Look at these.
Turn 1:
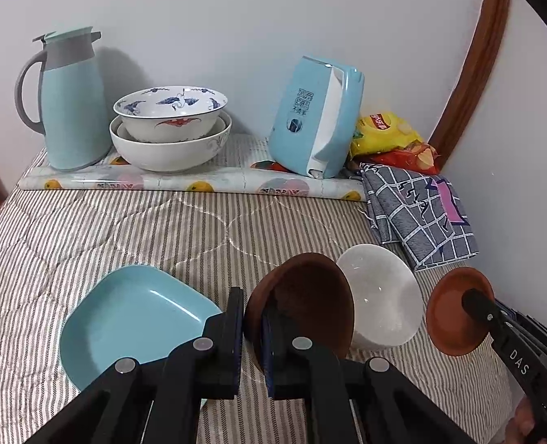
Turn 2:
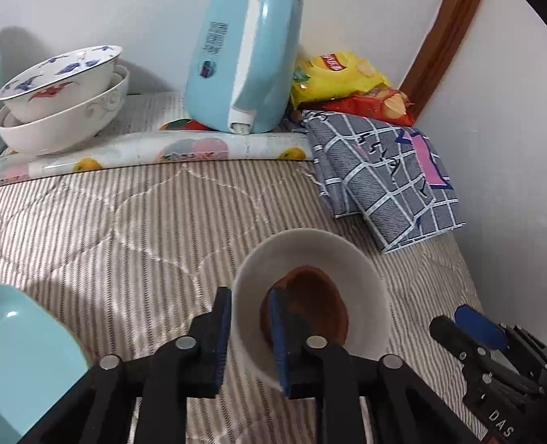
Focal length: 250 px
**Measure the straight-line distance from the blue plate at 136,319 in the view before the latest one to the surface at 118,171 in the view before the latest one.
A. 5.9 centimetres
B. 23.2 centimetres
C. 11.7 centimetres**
B

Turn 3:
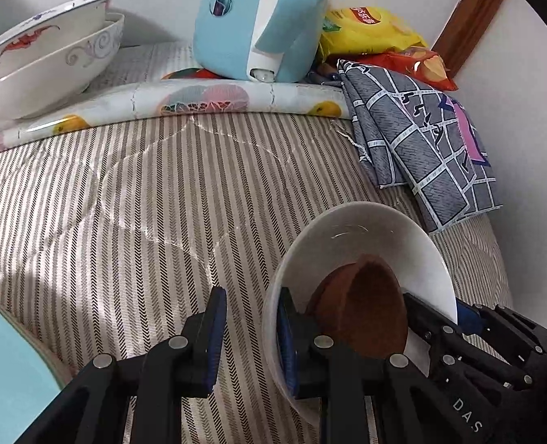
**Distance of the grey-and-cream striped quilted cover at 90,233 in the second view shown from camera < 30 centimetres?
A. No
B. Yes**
B

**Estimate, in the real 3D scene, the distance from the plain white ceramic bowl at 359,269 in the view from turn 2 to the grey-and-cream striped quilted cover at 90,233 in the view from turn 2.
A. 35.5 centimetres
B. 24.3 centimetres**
B

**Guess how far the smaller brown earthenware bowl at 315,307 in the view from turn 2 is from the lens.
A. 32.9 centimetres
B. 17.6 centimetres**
B

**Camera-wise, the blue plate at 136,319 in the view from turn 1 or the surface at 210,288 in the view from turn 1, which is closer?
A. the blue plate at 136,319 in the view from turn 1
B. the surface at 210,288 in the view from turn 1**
A

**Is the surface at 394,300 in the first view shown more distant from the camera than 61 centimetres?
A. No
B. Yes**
A

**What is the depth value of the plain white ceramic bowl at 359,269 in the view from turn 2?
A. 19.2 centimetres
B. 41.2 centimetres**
A

